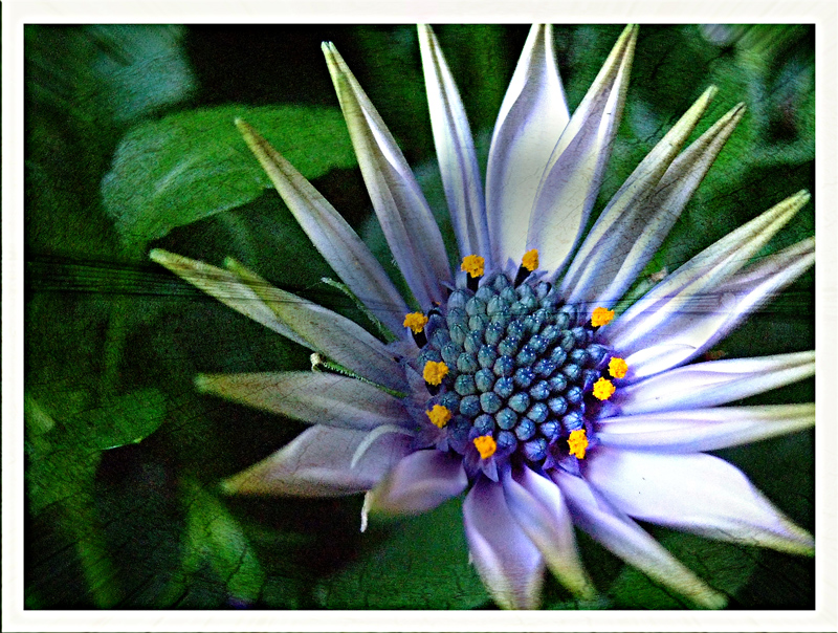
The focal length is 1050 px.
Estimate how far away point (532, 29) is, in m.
0.081
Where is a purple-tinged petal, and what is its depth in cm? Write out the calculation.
Position in the image: (392, 189)
Edges: (327, 42), (440, 300)
Size in the image = sqrt((440 - 327)^2 + (300 - 42)^2) = 282 px
Real size: about 2.1 cm
Depth = focal length * real size / size in the image = 1050 * 2.1 / 282 = 7.8 cm
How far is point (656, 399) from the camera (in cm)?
7.9
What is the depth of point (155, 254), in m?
0.079
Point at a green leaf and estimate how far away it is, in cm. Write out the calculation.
Position in the image: (211, 164)
Edges: (104, 197), (343, 124)
Size in the image = sqrt((343 - 104)^2 + (197 - 124)^2) = 250 px
Real size: about 1.9 cm
Depth = focal length * real size / size in the image = 1050 * 1.9 / 250 = 8.0 cm
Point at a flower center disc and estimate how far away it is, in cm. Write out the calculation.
Position in the image: (511, 367)
Edges: (463, 289), (566, 453)
Size in the image = sqrt((566 - 463)^2 + (453 - 289)^2) = 194 px
Real size: about 1.4 cm
Depth = focal length * real size / size in the image = 1050 * 1.4 / 194 = 7.6 cm
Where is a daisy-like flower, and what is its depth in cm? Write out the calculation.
Position in the image: (528, 341)
Edges: (240, 126), (811, 540)
Size in the image = sqrt((811 - 240)^2 + (540 - 126)^2) = 705 px
Real size: about 5.3 cm
Depth = focal length * real size / size in the image = 1050 * 5.3 / 705 = 7.9 cm
